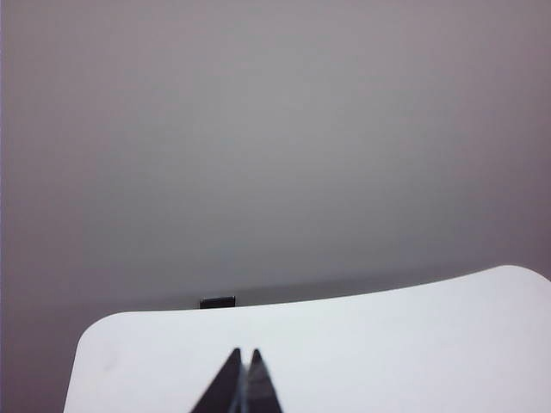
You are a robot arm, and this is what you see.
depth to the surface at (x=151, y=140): 27.8 in
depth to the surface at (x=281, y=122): 29.5 in
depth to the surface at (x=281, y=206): 33.1 in
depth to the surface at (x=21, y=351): 34.3 in
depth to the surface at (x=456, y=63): 30.8 in
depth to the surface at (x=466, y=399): 17.1 in
